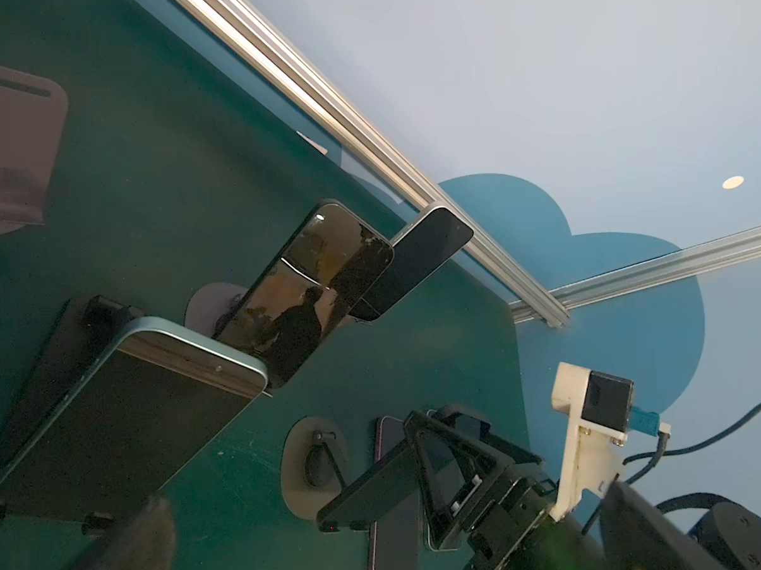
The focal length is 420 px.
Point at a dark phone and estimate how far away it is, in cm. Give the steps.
Location: (333, 260)
Endpoints: (270, 263), (339, 322)
Span in the image = sqrt((339 - 270)^2 + (322 - 263)^2) = 91 px
Physical span ≈ 6.3 cm
Depth = focal length * physical span / span in the image = 420 * 6.3 / 91 = 29.1 cm
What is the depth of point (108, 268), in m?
0.308
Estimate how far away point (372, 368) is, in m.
0.498
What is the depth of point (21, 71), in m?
0.302
